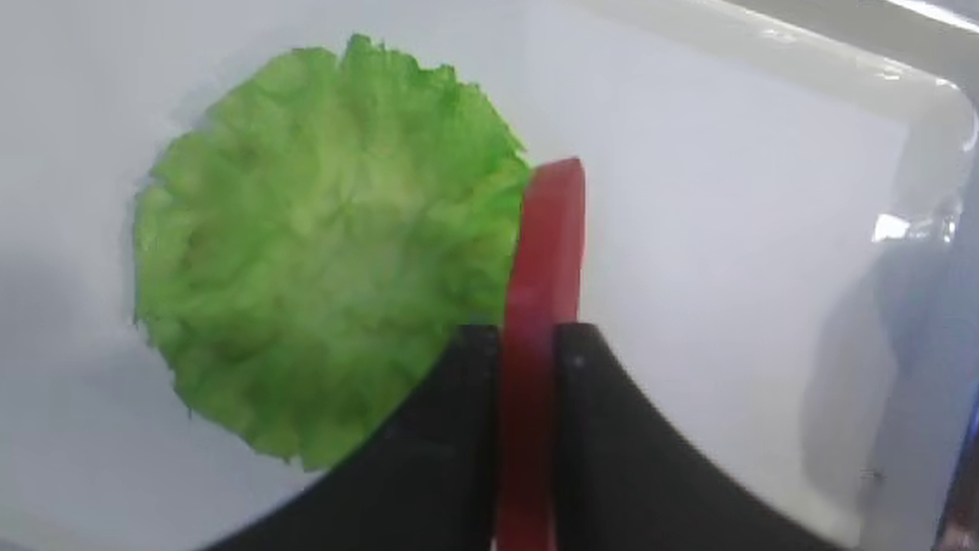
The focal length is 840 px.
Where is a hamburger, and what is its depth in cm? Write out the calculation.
Pixel: (327, 266)
Opposite edges: (171, 374), (488, 99)
Apparent size = sqrt((488 - 171)^2 + (374 - 99)^2) = 420 px
Actual size ≈ 11.5 cm
Distance from the camera = focal length * actual size / apparent size = 840 * 11.5 / 420 = 23.0 cm
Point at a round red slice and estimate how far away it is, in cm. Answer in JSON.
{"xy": [546, 242], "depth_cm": 12.5}
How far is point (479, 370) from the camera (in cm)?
10.1
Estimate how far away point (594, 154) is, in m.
0.266
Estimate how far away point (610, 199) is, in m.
0.266
